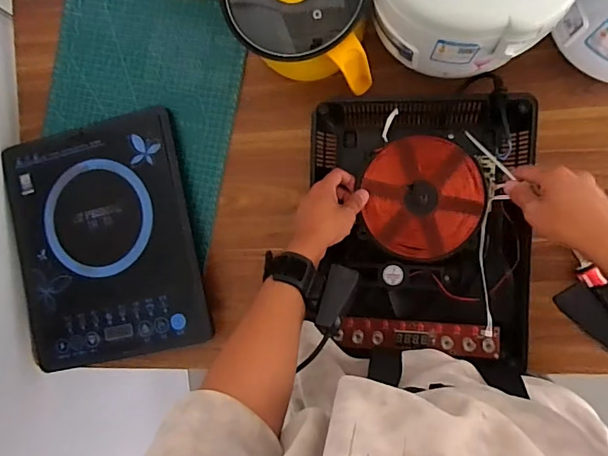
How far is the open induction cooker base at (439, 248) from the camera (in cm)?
61.0
